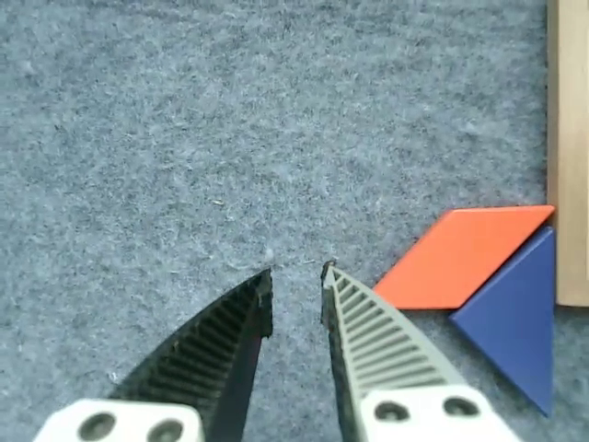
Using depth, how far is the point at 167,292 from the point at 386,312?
3.8 in

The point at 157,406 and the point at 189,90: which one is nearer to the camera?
the point at 157,406

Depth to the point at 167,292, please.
6.6 in

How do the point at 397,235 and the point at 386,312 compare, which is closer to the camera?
the point at 386,312

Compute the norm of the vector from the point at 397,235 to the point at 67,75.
5.9 in

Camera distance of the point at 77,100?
6.8 in

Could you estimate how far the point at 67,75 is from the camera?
6.8 in

